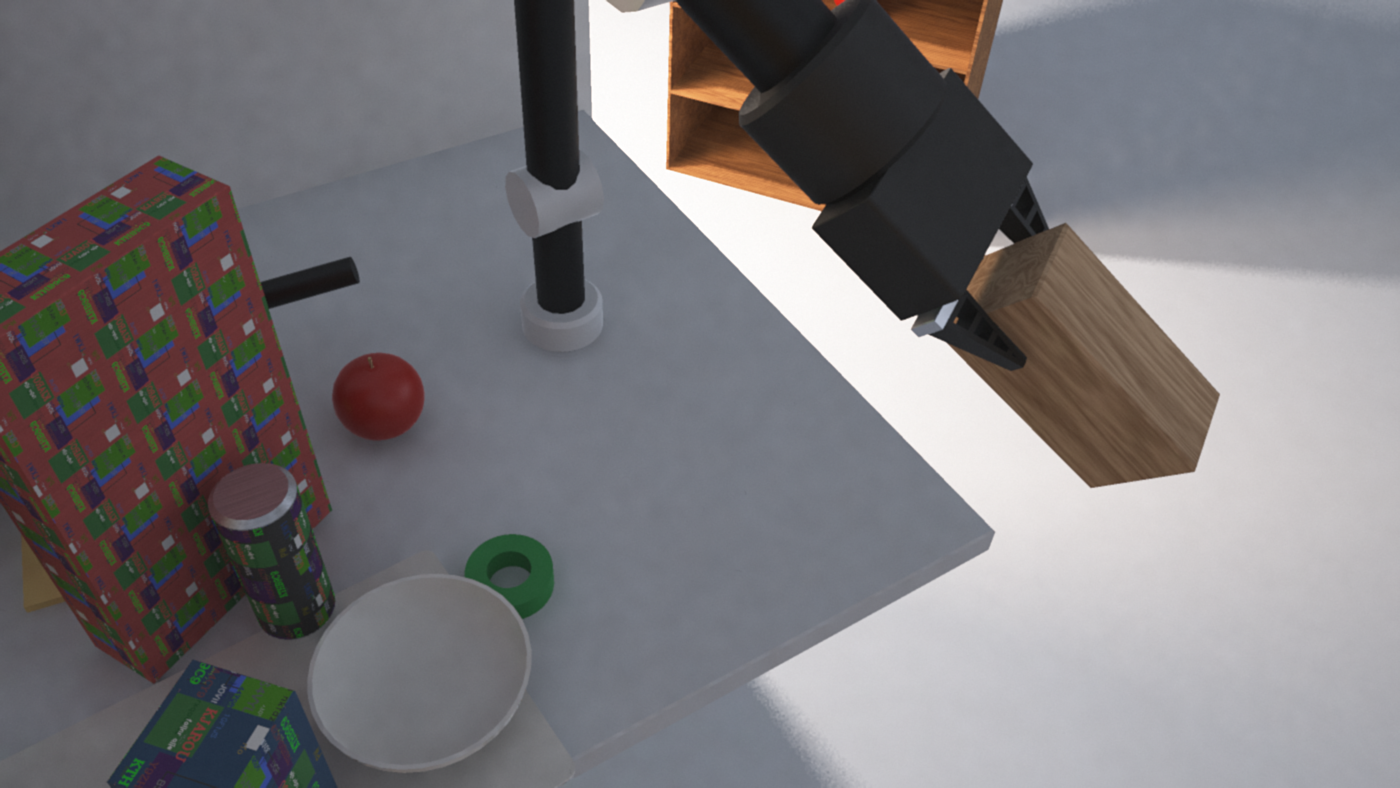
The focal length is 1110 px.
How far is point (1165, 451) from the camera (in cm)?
49.1
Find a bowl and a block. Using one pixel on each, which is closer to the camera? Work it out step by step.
Bowl: pixel (419, 672), depth ≈ 75.4 cm
Block: pixel (1090, 364), depth ≈ 47.1 cm
Depths: 47.1 < 75.4
Answer: block
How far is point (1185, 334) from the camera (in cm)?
204.1
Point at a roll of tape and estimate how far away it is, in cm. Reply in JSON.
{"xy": [516, 556], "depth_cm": 81.6}
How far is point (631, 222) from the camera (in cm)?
111.9
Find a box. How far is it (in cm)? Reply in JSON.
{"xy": [141, 406], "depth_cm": 64.0}
